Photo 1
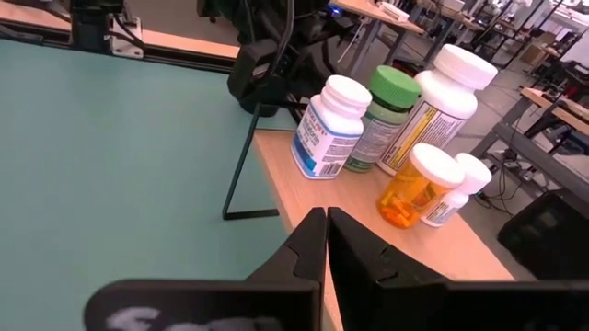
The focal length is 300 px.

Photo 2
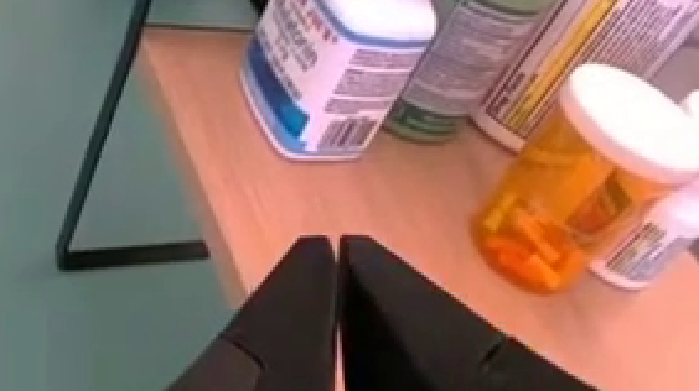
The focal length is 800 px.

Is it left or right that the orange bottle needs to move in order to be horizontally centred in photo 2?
left
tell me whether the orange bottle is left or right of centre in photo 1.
right
